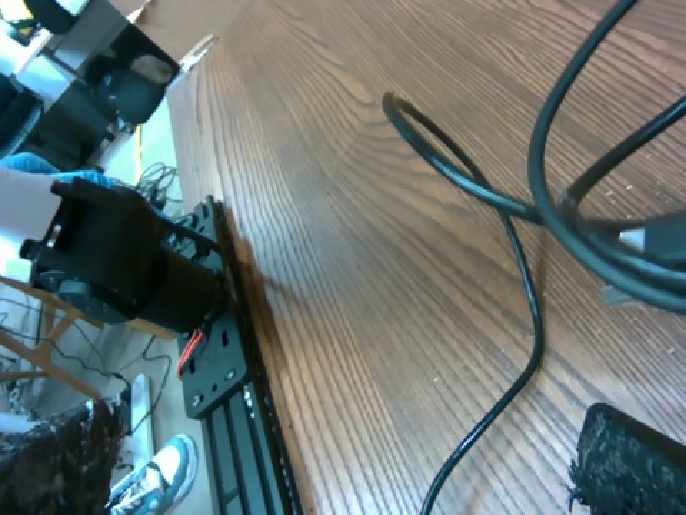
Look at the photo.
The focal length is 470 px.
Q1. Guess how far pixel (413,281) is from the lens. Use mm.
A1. 330mm

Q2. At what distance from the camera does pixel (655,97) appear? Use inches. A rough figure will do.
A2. 11in

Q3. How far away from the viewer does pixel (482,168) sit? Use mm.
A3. 337mm

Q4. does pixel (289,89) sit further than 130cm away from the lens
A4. no

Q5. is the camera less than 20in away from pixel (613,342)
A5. yes

